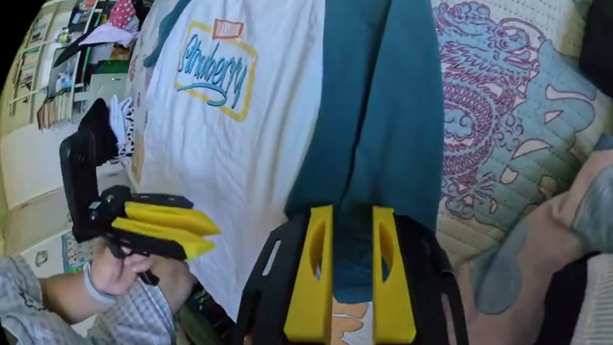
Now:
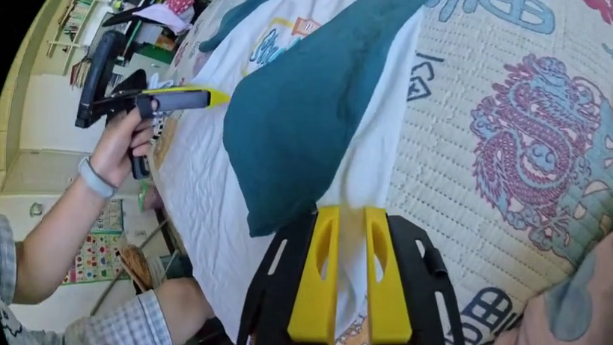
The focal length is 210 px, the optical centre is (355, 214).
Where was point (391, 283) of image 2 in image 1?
moved
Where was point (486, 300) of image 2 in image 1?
hidden
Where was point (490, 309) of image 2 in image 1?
hidden
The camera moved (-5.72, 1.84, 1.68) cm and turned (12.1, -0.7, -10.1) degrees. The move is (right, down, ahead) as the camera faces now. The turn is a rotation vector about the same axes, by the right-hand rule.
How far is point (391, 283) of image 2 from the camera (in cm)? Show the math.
In image 1: it moved, so can't triangulate
Estimated depth ≈ 7.5 cm
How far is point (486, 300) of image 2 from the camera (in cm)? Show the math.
In image 1: hidden, so can't triangulate
Estimated depth ≈ 12.6 cm
